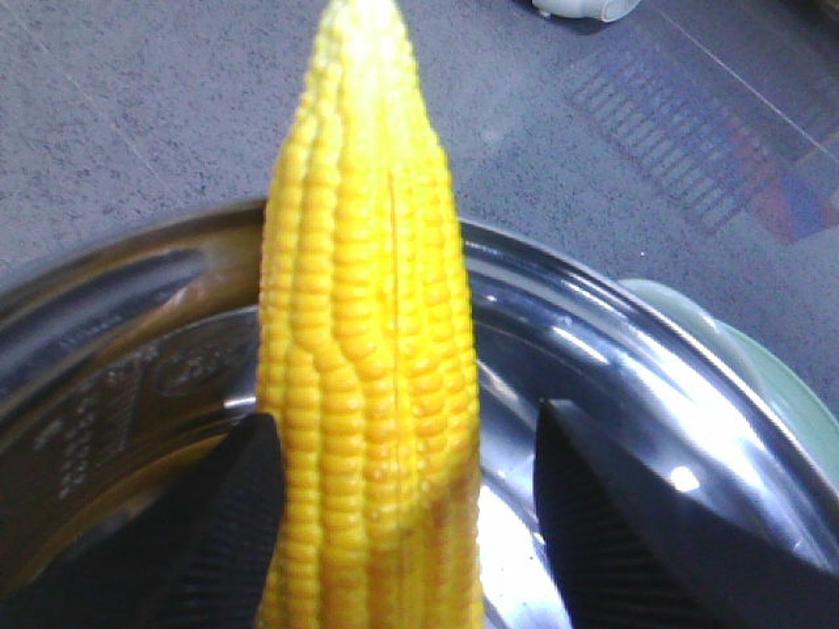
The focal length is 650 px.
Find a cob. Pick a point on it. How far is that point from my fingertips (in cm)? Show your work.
Where the fingertips would meet: at (408, 446), depth ≈ 12.0 cm
Cob: at (369, 374), depth ≈ 11.5 cm
Forward = object depth - fingertip depth = 11.5 - 12.0 = -0.5 cm
Right of the fingertips ≈ -0.7 cm
Down from the fingertips ≈ -1.4 cm
Straight-line distance = sqrt(forward^2 + right^2 + down^2) = sqrt((-0.5)^2 + (-0.7)^2 + (-1.4)^2) = 1.6 cm
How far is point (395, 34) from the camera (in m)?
0.127
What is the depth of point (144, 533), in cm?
7.7
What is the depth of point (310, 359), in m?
0.113
